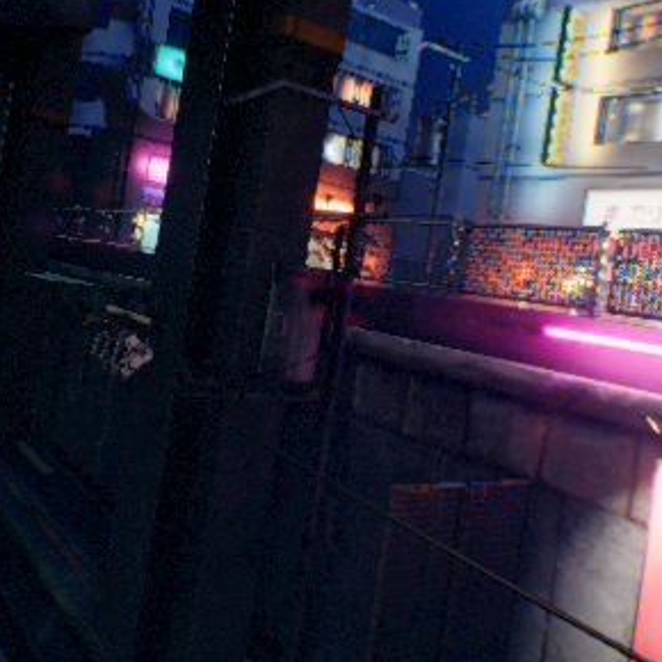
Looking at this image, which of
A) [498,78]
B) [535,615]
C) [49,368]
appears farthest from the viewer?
[498,78]

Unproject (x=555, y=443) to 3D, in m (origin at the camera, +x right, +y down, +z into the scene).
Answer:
(2.75, 1.36, 9.94)

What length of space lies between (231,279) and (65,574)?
816 cm

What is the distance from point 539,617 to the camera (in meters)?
10.0

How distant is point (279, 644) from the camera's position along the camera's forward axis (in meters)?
13.9

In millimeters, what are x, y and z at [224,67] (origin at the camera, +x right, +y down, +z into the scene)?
(-1815, -4460, 11756)

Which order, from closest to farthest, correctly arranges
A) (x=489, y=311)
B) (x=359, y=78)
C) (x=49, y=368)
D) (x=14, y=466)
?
(x=489, y=311), (x=14, y=466), (x=49, y=368), (x=359, y=78)

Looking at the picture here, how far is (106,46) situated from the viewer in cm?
2780

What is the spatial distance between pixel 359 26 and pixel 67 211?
58.5 ft

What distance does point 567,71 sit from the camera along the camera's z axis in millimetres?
25262

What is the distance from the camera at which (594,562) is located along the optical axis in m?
9.53

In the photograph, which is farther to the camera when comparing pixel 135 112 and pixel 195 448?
pixel 135 112

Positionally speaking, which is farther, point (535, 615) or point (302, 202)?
point (302, 202)

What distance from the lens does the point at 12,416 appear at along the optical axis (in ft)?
75.5

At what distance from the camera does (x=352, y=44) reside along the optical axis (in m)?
35.2

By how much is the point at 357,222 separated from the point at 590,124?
17178 millimetres

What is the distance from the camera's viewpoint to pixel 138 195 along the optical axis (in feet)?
95.8

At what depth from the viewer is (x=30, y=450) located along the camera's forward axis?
2347 centimetres

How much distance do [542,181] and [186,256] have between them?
17.7 m

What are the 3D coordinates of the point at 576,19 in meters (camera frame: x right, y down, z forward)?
(8.10, -10.65, 25.17)

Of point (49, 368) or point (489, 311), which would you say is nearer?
point (489, 311)

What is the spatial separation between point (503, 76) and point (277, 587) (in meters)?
21.3

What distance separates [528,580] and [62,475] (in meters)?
15.7
